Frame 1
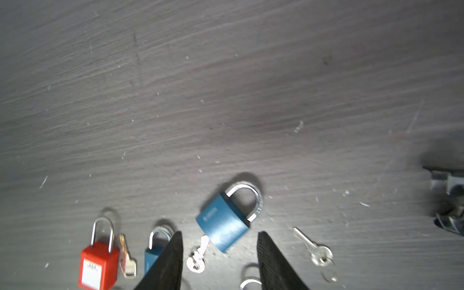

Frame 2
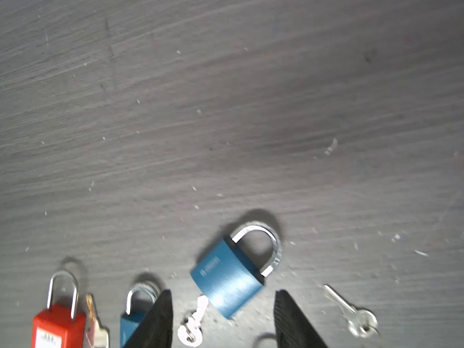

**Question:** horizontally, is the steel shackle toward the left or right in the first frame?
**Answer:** Left

